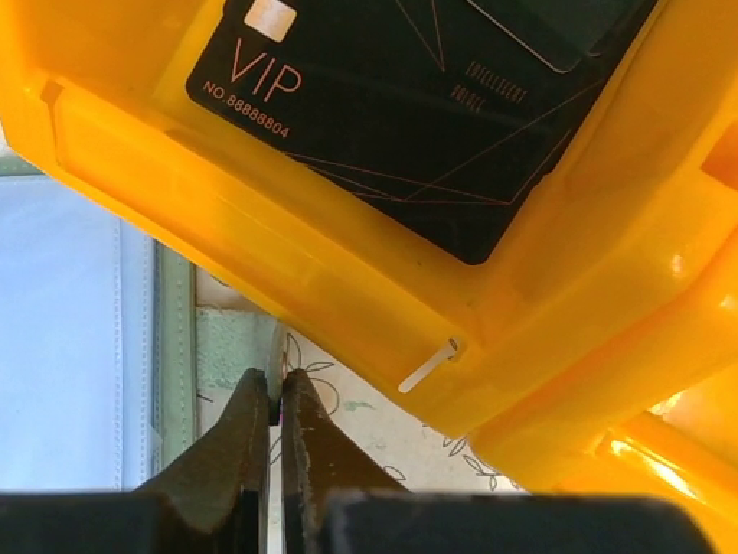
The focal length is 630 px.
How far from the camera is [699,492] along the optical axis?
11.5cm

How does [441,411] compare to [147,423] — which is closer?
[441,411]

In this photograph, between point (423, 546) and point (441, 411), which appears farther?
point (441, 411)

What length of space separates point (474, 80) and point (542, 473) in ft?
0.29

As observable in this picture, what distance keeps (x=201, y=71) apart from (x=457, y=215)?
0.07 metres

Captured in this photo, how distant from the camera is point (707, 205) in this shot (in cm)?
8.0

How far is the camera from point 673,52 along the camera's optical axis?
11.3 cm

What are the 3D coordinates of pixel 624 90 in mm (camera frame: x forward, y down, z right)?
(134, -37, 50)

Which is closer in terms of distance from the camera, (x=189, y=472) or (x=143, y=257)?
(x=189, y=472)

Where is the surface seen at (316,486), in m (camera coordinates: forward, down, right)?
(0.078, 0.027, -0.007)

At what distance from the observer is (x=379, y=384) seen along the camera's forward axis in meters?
0.13

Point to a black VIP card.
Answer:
[385,84]

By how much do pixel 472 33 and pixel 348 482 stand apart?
112 millimetres

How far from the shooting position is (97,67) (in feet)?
0.43

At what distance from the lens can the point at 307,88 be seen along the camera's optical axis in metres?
0.15

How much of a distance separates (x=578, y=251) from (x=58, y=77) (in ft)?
0.33

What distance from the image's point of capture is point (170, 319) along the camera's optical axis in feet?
0.52

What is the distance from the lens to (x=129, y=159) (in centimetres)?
12.1
